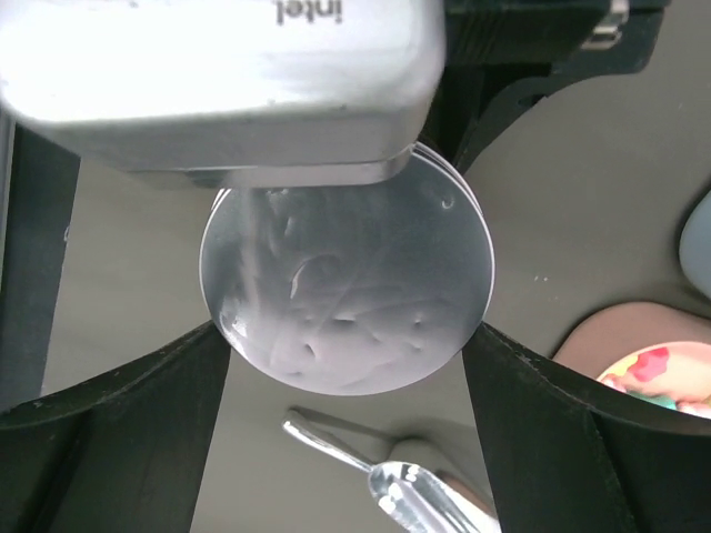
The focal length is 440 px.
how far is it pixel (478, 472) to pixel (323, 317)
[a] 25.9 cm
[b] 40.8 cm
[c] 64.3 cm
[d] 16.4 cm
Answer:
a
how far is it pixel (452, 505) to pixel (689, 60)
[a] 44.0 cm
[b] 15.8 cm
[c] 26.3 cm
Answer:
c
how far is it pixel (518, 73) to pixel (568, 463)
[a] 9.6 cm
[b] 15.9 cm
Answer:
a
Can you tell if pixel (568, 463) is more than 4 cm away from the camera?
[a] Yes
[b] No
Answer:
a
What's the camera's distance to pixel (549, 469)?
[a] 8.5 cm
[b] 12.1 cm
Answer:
a
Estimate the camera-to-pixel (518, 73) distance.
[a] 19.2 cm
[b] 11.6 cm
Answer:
b
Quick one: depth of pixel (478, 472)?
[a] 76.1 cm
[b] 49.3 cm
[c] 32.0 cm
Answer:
c
